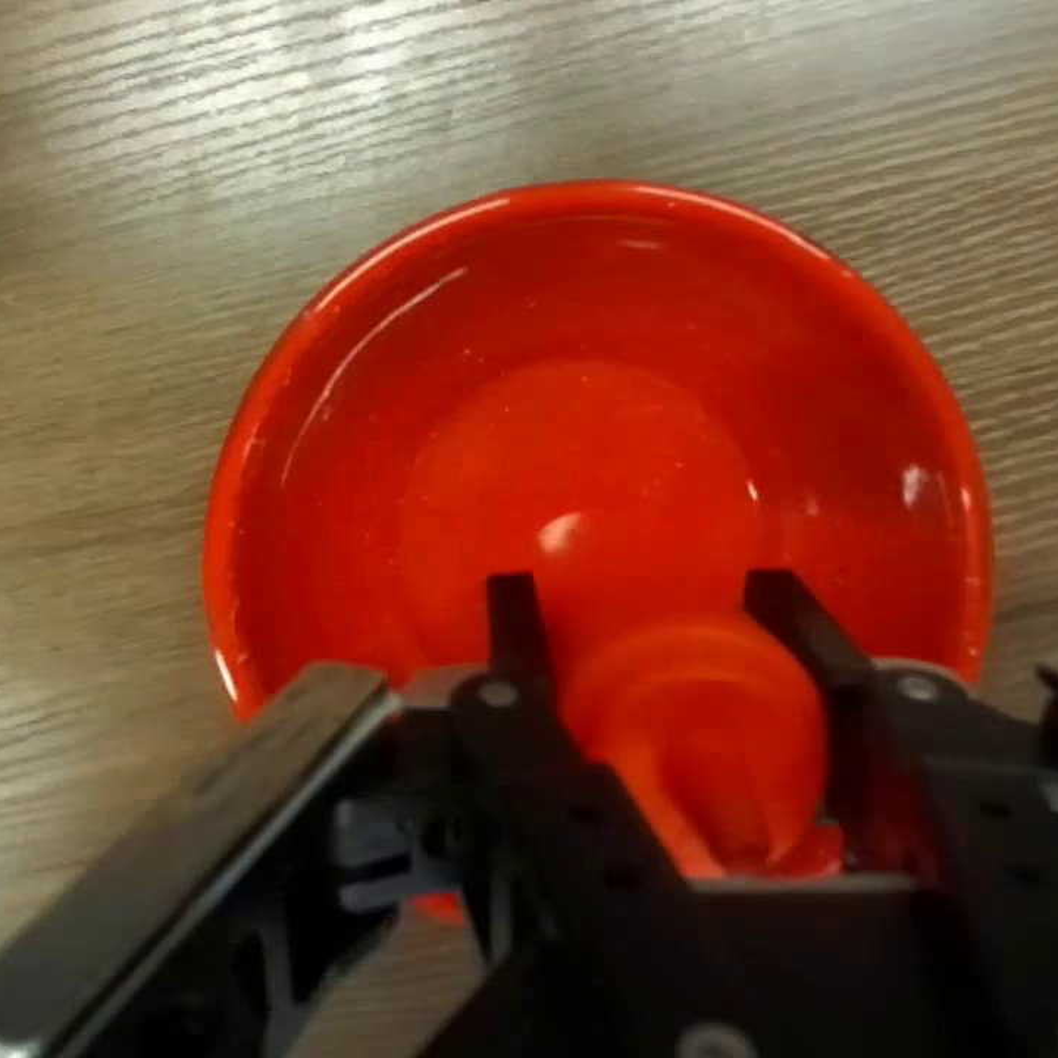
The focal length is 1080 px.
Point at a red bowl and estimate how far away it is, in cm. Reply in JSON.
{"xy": [573, 441], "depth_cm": 27.1}
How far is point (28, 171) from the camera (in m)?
0.27
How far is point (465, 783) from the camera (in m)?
0.11
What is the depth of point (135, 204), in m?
0.27
